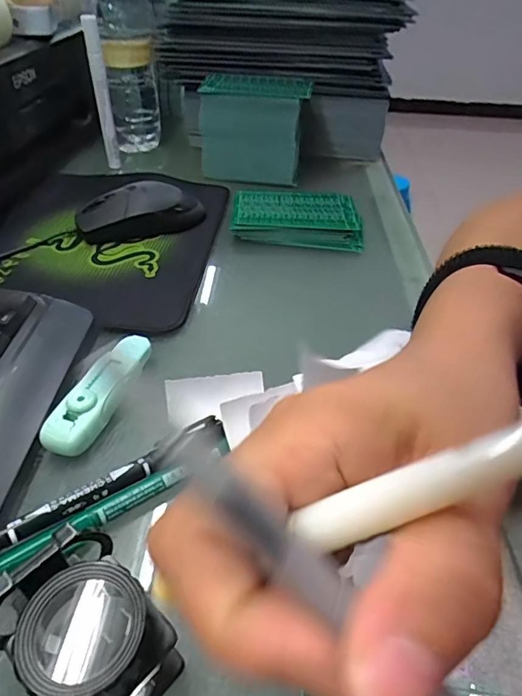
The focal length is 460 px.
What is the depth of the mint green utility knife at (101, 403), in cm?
26.8
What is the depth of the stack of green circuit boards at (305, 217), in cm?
43.2
